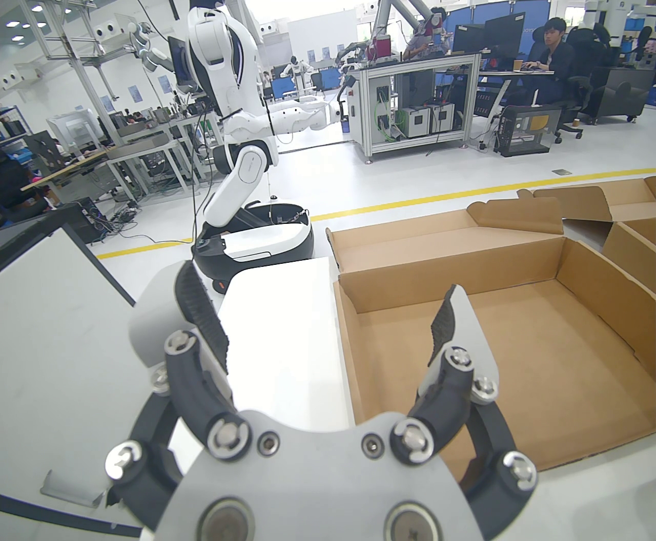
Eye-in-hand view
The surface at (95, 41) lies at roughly two hundred sixty-one centimetres from the camera.
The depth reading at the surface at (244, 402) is twenty-eight centimetres.
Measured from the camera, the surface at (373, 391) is twenty-four centimetres away.
